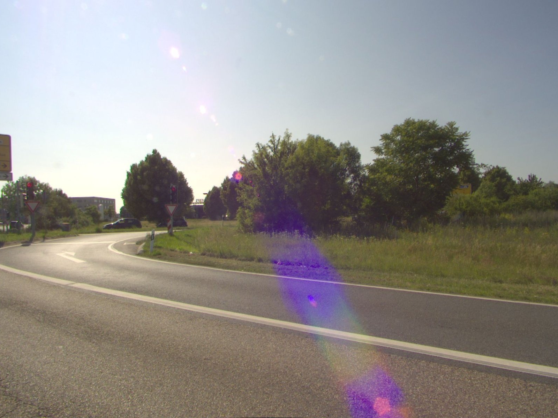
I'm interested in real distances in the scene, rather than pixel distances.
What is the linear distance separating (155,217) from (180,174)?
6.81 metres

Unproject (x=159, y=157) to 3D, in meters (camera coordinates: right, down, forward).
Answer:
(-16.84, -6.93, 47.93)

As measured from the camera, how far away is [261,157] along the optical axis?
2329 cm

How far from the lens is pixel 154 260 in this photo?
12.2m

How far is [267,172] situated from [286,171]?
6.03 feet

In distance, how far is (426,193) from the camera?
31.0 m

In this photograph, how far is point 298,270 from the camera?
998 cm

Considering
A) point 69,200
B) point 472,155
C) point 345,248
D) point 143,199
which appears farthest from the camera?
point 69,200

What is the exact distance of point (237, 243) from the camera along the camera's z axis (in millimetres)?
15660

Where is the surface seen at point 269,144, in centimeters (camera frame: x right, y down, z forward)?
(-68, -447, 2489)

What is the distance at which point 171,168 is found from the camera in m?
47.1

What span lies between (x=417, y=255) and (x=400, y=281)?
3.70m

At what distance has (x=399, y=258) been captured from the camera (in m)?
11.7

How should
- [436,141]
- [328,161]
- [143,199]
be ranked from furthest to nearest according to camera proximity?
[143,199], [436,141], [328,161]

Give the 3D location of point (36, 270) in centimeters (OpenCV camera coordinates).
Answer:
(-696, 171, 957)

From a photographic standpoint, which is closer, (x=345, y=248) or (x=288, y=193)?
(x=345, y=248)

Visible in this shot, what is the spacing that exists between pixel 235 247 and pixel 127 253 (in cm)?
456

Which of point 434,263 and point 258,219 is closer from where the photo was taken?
point 434,263

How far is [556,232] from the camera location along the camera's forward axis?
58.9 feet

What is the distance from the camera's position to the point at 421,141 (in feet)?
101

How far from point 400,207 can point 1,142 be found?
2837 cm

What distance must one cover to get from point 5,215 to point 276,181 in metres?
56.9

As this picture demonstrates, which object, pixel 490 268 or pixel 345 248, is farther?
pixel 345 248
